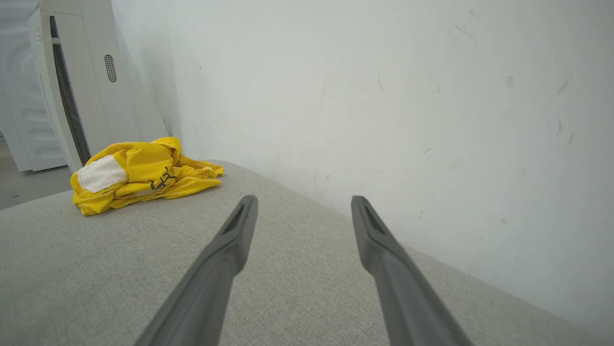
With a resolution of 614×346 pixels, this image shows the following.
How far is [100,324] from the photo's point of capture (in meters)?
0.195

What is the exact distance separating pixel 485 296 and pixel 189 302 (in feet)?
1.109

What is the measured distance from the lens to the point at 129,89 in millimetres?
847

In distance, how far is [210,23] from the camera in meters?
0.708

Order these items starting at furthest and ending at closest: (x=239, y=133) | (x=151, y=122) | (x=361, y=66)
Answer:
1. (x=151, y=122)
2. (x=239, y=133)
3. (x=361, y=66)

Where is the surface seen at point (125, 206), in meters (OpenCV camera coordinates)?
(-0.286, 0.025, 0.362)

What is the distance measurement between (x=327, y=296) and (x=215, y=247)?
7.64 inches

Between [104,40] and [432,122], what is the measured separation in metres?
0.996

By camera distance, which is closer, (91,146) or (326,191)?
(326,191)

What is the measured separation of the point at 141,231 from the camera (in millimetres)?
309

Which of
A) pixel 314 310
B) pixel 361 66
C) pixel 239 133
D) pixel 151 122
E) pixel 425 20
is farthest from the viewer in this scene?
pixel 151 122

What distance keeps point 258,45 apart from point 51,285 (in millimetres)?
628

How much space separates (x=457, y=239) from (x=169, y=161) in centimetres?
54.2

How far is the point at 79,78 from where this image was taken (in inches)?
28.10

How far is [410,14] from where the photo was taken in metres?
0.386

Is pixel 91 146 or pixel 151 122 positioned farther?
pixel 151 122

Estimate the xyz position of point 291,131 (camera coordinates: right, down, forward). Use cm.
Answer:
(-4.4, -15.4, 62.6)

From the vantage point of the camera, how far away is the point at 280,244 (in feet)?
1.022

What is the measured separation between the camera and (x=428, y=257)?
1.114 feet

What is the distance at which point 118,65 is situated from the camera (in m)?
0.779

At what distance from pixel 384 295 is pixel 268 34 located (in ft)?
2.209

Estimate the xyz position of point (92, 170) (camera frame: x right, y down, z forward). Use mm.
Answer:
(-330, -29, 351)

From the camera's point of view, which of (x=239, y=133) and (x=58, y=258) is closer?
(x=58, y=258)
